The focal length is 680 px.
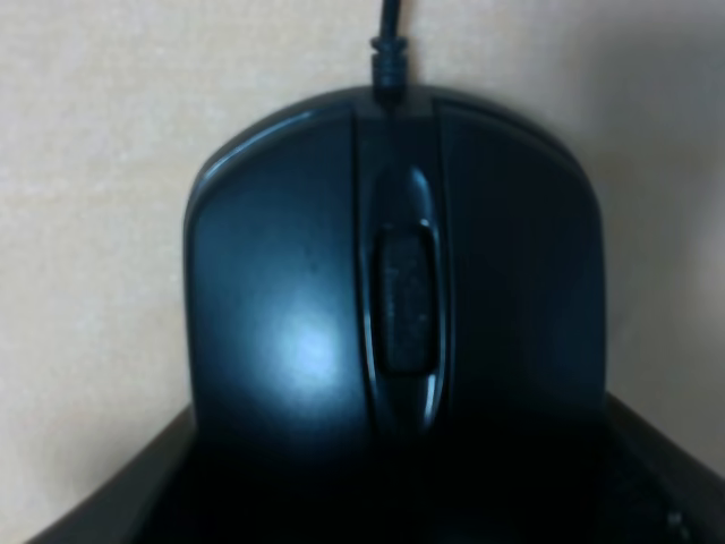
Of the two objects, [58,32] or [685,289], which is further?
[685,289]

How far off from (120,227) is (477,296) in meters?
0.060

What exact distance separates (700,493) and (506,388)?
0.081 ft

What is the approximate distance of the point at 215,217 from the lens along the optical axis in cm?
8.9

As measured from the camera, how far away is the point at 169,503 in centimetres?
7.8

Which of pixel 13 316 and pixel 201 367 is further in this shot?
pixel 13 316

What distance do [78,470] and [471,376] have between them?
8.6 cm

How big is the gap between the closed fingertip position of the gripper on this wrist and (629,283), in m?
0.052

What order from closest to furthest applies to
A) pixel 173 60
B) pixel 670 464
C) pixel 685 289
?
pixel 670 464, pixel 173 60, pixel 685 289

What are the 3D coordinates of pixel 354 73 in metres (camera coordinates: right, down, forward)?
(-0.002, -0.030, 0.103)

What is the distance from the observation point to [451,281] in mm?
87

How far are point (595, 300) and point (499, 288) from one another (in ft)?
0.046

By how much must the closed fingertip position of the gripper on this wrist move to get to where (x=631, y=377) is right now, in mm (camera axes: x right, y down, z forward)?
(48, -10, 11)

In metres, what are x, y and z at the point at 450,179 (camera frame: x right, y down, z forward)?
(0.010, -0.012, 0.088)

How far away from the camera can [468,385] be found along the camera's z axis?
0.089 meters

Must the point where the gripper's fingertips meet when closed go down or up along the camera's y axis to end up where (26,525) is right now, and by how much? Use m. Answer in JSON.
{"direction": "down", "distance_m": 0.020}

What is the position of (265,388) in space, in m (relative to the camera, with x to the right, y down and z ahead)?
(-0.013, 0.014, 0.088)

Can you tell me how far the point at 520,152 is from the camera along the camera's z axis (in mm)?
92

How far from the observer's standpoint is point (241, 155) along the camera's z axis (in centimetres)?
9.1

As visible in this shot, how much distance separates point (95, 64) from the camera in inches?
3.93

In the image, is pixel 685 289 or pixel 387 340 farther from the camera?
pixel 685 289

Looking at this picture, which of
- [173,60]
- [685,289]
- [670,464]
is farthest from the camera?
[685,289]

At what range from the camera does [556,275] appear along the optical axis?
9.0cm

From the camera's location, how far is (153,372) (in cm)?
12.5

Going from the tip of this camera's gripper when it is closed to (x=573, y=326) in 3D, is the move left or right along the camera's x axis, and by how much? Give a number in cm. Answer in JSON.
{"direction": "right", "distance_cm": 2.4}

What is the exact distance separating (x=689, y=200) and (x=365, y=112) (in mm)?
62
